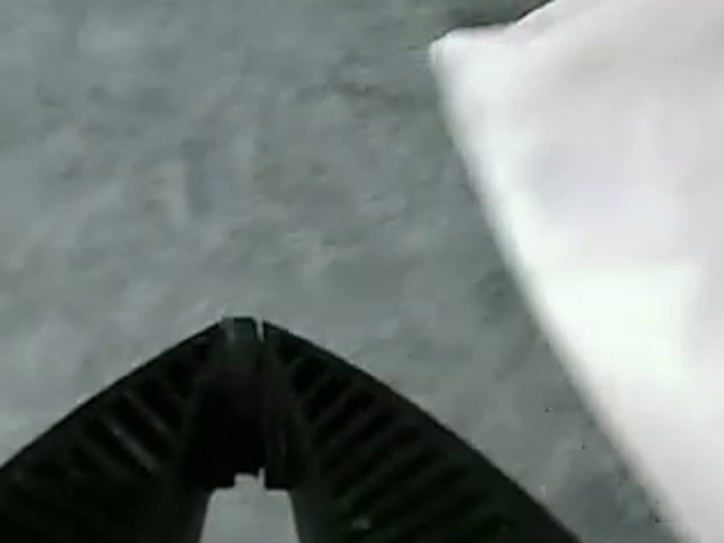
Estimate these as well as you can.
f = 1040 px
From the camera, how far is the spot at pixel (386, 145), in mm? Return JSON.
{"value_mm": 253}
how about the spot at pixel (438, 349), is it farther than 120 mm from the camera
Return JSON.
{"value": true}
Straight-line distance, the spot at pixel (656, 198) to the spot at pixel (257, 170), in mm? Return JSON.
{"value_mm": 94}
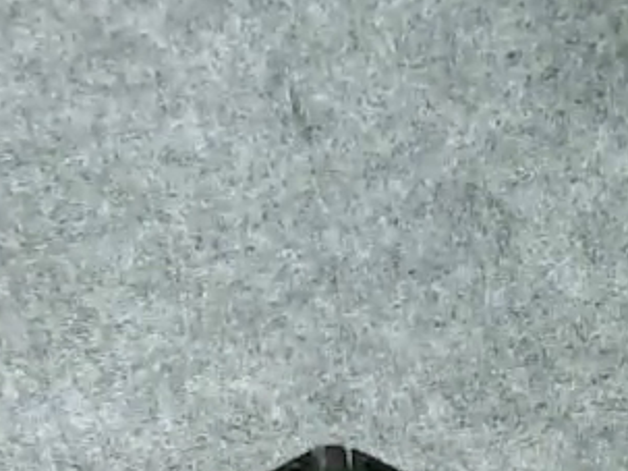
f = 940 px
From the camera, how far is the spot at pixel (150, 3), in mm? Return JSON.
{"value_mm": 225}
how about the spot at pixel (581, 156), is it farther than 90 mm from the camera
Return JSON.
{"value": true}
Straight-line distance, the spot at pixel (622, 324) to the spot at pixel (581, 156), in mm? Return JSON.
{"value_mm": 41}
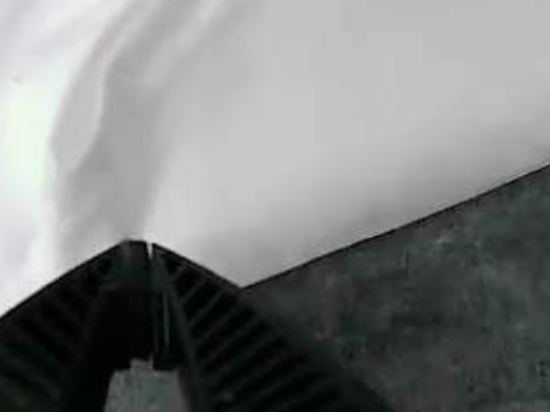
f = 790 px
From the camera, how far is the spot at pixel (191, 343), in mm? Return JSON.
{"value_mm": 102}
how about the spot at pixel (433, 41), is it farther than 400 mm from the camera
Return JSON.
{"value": false}
Straight-line distance, the spot at pixel (151, 322) to the spot at pixel (290, 290), in mm? Return JSON.
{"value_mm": 82}
